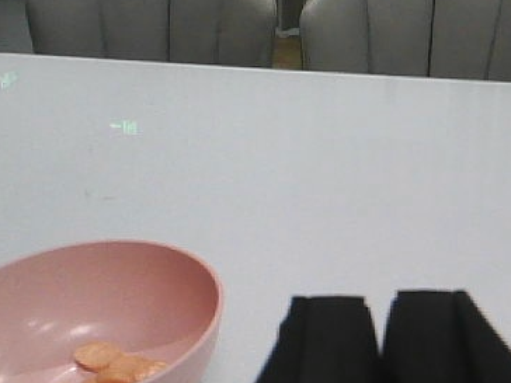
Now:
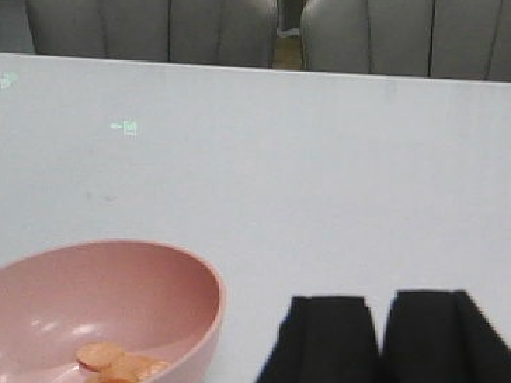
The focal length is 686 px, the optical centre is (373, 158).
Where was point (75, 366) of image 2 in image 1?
[72, 367]
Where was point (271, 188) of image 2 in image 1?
[270, 188]
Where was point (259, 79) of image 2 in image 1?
[258, 79]
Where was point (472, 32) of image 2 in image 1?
[471, 32]
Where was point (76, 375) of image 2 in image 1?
[74, 375]
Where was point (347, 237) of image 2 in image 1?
[346, 237]
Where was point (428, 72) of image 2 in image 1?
[428, 71]
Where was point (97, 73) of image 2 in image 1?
[96, 73]
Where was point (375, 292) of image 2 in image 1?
[375, 292]
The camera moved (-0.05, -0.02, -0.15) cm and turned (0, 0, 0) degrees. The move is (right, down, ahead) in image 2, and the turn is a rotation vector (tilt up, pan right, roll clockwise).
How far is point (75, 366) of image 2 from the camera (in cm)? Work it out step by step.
In image 1: (72, 367)
Lens distortion: small
Corrected for the turn = (72, 367) rotated by (0, 0, 0) degrees = (72, 367)
Disparity in x = 72 - 75 = -3 px, too small to triangulate
Estimated depth ≈ 37.5 cm
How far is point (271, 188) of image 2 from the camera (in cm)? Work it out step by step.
In image 1: (270, 188)
Lens distortion: small
Corrected for the turn = (270, 188) rotated by (0, 0, 0) degrees = (270, 188)
Disparity in x = 270 - 271 = -1 px, too small to triangulate
Estimated depth ≈ 59.3 cm
